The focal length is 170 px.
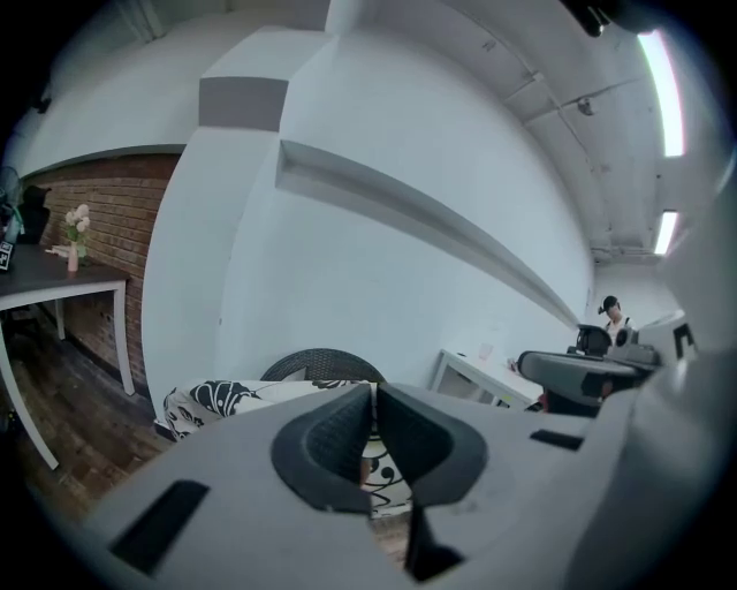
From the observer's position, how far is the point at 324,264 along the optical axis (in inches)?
29.99

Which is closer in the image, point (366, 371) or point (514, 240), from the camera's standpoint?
point (366, 371)

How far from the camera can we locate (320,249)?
2.461 ft

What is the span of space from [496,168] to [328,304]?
4.409ft

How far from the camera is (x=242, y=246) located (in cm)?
54.0

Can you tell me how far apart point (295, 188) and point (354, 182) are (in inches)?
10.87

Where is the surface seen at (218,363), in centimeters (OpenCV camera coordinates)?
(-57.3, 25.8, 50.2)

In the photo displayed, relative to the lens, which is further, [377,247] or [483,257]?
[483,257]

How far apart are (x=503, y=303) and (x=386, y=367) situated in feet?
3.496

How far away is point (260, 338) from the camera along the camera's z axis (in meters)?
0.705

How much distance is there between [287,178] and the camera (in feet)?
2.170

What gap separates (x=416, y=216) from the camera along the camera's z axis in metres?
0.872

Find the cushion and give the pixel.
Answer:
(225, 399)

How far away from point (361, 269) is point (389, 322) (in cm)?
31.2

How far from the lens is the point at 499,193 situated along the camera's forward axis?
85.5cm

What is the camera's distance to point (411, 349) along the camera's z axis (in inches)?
37.56

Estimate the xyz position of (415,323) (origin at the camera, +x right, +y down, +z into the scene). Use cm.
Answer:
(24.6, 15.7, 94.1)

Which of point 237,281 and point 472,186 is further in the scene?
point 472,186
